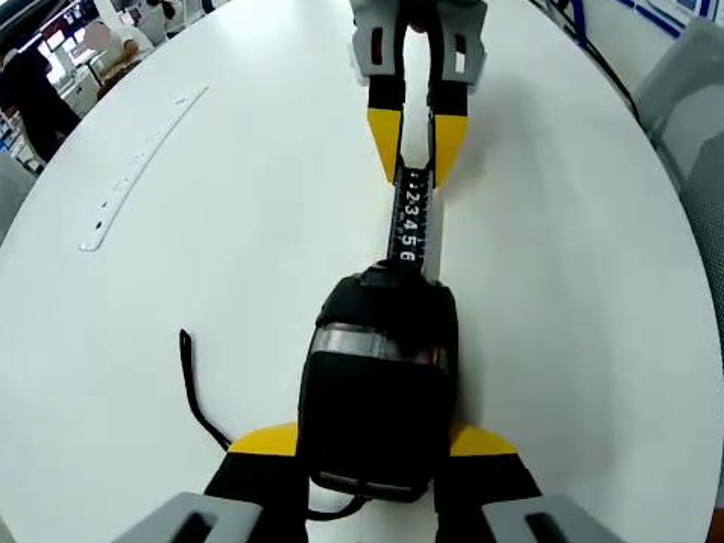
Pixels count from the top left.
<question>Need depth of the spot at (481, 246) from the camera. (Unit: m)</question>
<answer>0.198</answer>
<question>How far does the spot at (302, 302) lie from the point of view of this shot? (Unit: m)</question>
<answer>0.201</answer>
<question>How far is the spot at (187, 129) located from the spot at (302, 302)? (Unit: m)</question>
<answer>0.325</answer>
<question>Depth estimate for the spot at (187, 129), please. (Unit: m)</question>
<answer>0.355</answer>
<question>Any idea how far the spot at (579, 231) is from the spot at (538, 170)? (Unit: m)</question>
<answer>0.063</answer>
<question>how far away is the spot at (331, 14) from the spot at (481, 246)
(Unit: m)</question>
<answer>0.631</answer>
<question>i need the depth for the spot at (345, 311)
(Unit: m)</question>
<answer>0.094</answer>
